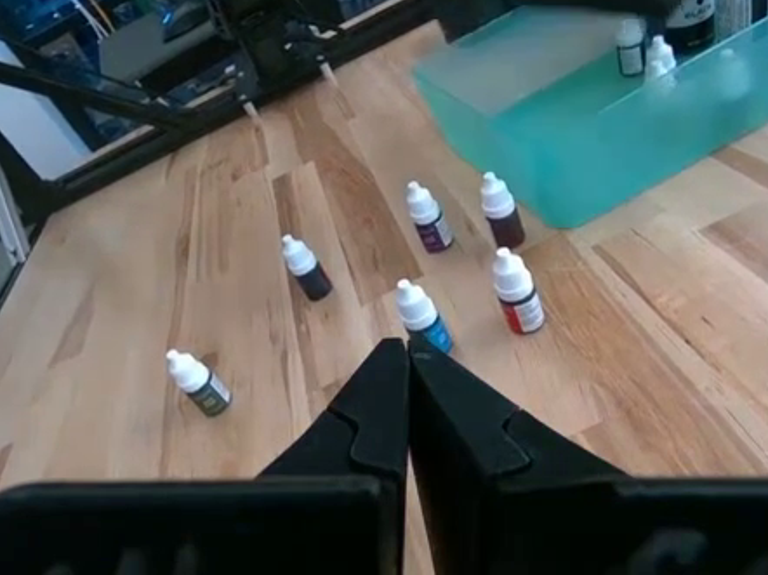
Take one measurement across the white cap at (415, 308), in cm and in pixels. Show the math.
Actual span ≈ 2.7 cm
Edges: (401, 279), (425, 328)
Apparent span = sqrt((425 - 401)^2 + (328 - 279)^2) = 55 px
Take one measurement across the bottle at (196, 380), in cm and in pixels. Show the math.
Actual span ≈ 4.9 cm
Edges: (167, 351), (225, 409)
Apparent span = sqrt((225 - 167)^2 + (409 - 351)^2) = 82 px
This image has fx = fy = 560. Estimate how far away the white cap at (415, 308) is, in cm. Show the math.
Depth = focal length * actual span / apparent span = 560 * 2.7 / 55 = 27.5 cm
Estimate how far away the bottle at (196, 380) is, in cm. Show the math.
Depth = focal length * actual span / apparent span = 560 * 4.9 / 82 = 33.5 cm
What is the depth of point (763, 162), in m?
0.302
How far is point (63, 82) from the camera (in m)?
0.671
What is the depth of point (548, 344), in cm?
27.3
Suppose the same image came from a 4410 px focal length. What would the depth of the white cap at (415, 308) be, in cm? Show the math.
Depth = focal length * actual span / apparent span = 4410 * 2.7 / 55 = 216.5 cm
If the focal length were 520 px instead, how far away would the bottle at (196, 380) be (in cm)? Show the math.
Depth = focal length * actual span / apparent span = 520 * 4.9 / 82 = 31.1 cm
